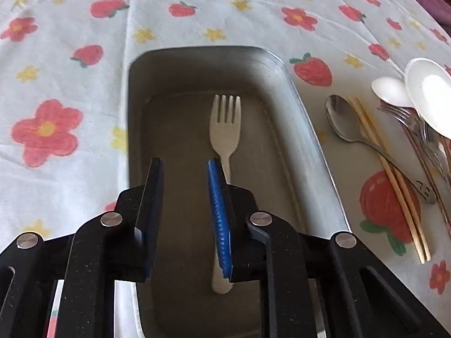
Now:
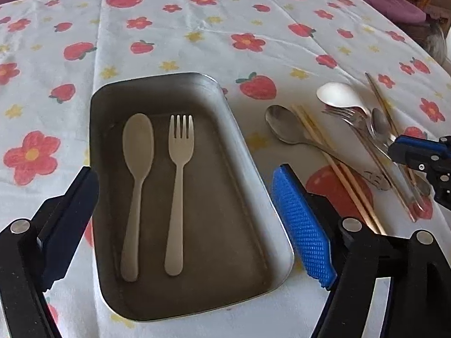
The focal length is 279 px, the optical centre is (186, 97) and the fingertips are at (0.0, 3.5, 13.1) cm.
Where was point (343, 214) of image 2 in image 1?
[394, 226]
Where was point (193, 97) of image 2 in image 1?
[248, 76]
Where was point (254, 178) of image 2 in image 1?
[322, 182]
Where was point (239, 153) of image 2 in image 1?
[303, 148]
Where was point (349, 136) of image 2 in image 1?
[402, 139]
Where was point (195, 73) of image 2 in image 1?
[255, 47]
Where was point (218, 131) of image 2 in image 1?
[274, 119]
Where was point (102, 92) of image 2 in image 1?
[143, 60]
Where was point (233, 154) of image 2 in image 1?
[293, 148]
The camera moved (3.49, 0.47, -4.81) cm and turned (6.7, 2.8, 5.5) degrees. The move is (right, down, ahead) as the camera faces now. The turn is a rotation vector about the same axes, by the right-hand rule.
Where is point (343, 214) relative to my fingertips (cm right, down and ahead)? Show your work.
Match in image 1: (394, 226)
Lens distortion: too large to triangulate
Estimated depth ≈ 21.6 cm
Right of the camera ≈ 14.8 cm
Down from the camera ≈ 11.1 cm
From the fingertips = (right, down, depth) - fingertips = (14.8, 11.1, 21.6) - (0.0, 3.5, 13.1) = (14.8, 7.6, 8.5) cm
Between the fingers? no
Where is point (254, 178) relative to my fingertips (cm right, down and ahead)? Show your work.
Match in image 1: (322, 182)
Lens distortion: too large to triangulate
Estimated depth ≈ 19.8 cm
Right of the camera ≈ 5.1 cm
Down from the camera ≈ 6.1 cm
From the fingertips = (right, down, depth) - fingertips = (5.1, 6.1, 19.8) - (0.0, 3.5, 13.1) = (5.1, 2.6, 6.7) cm
Between the fingers? no
